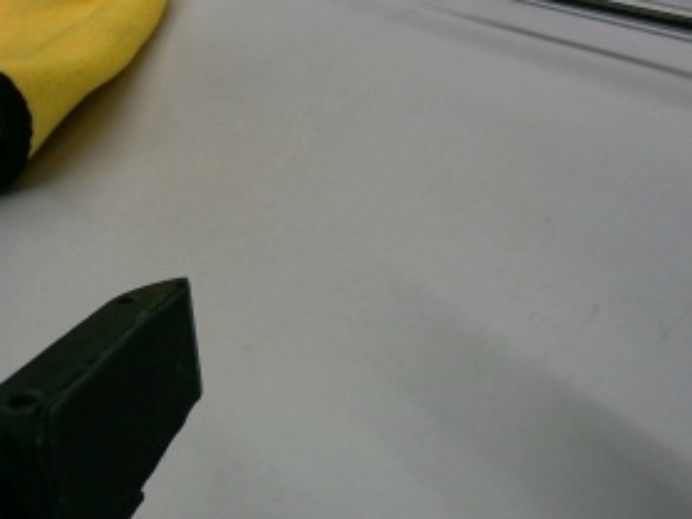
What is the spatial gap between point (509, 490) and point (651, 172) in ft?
0.365

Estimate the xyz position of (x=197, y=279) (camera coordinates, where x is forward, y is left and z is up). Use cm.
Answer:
(20.3, 5.4, -0.7)

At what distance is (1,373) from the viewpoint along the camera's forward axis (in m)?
0.205

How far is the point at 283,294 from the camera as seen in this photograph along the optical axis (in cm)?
18.6

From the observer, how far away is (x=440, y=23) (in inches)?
9.97

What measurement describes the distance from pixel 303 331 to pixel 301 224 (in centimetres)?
4.6

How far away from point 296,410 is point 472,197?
0.092 m

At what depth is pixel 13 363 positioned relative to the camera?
206mm

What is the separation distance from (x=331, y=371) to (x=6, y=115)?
0.620 ft

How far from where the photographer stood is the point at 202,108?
271 mm

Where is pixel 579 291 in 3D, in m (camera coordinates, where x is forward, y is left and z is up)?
(0.151, -0.068, -0.009)

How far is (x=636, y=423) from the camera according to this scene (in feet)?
0.414

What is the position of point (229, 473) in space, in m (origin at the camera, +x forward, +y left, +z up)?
(0.154, 0.032, -0.060)

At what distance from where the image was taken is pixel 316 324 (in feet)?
0.572

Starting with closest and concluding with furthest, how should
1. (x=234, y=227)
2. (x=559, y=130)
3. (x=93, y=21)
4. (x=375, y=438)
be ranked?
(x=375, y=438) → (x=559, y=130) → (x=234, y=227) → (x=93, y=21)

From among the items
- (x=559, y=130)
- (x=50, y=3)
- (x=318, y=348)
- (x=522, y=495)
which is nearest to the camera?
(x=522, y=495)

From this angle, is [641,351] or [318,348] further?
[318,348]

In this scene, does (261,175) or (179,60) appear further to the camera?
(179,60)

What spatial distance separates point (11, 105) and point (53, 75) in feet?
0.088

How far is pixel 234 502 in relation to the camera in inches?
5.83

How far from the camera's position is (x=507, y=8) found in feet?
0.802

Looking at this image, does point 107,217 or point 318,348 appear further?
point 107,217
